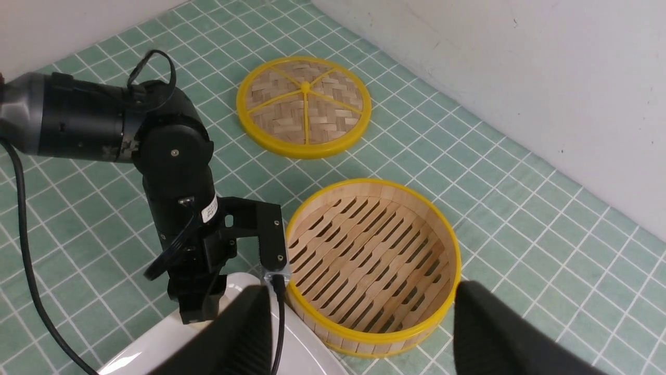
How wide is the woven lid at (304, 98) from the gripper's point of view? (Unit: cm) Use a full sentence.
For the woven lid at (304, 98), the width is 21.9 cm.

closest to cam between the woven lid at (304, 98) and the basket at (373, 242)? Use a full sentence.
Between the woven lid at (304, 98) and the basket at (373, 242), the one closer to the camera is the basket.

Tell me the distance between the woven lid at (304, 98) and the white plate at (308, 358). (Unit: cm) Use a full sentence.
Measured point to point, the woven lid at (304, 98) and the white plate at (308, 358) are 40.9 cm apart.

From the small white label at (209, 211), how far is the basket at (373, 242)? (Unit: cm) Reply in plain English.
Straight-line distance, the small white label at (209, 211) to the basket at (373, 242): 26.8 cm.

